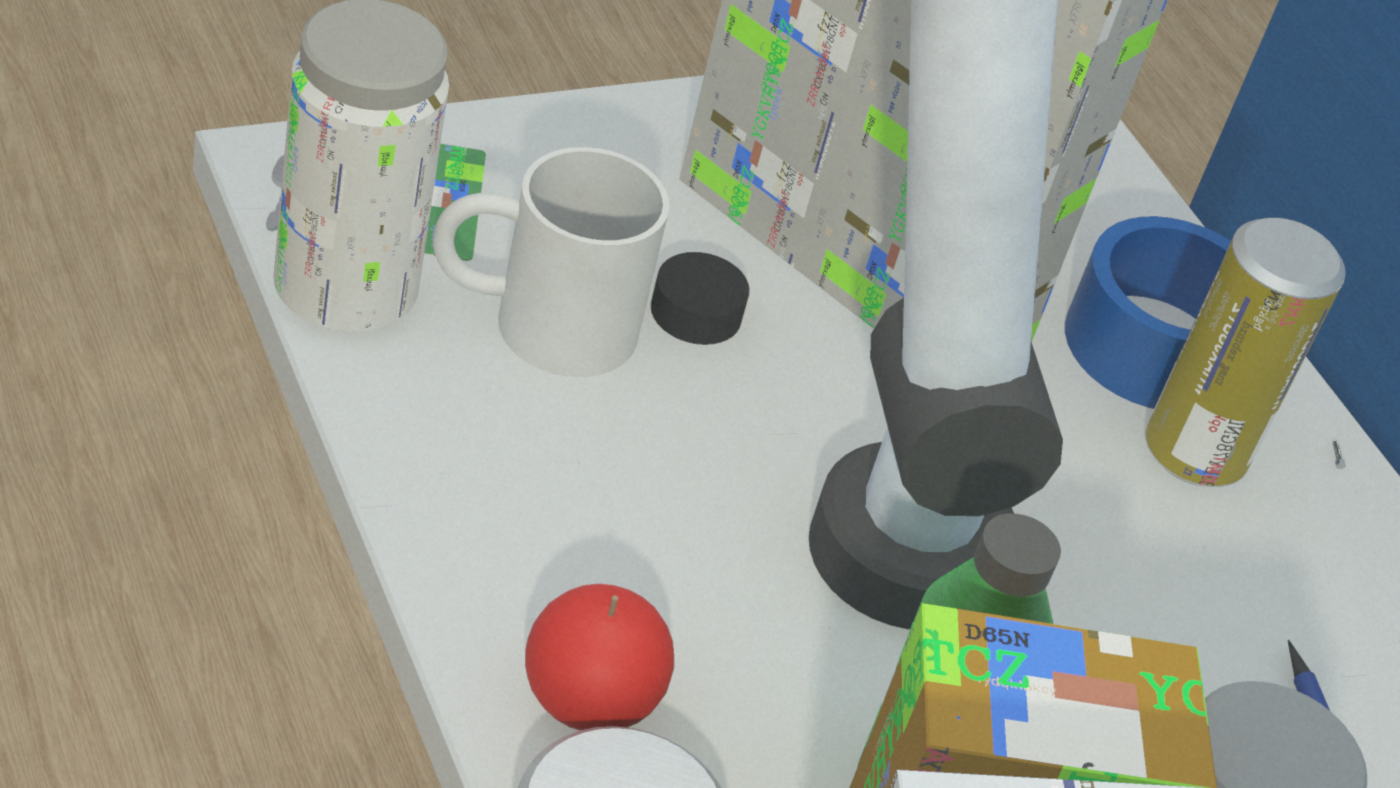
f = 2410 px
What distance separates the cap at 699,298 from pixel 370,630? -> 704 millimetres
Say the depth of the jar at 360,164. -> 1051 millimetres
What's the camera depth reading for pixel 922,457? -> 990 millimetres
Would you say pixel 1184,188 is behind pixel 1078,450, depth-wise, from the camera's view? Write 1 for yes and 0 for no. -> 1
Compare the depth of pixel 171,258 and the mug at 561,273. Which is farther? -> pixel 171,258
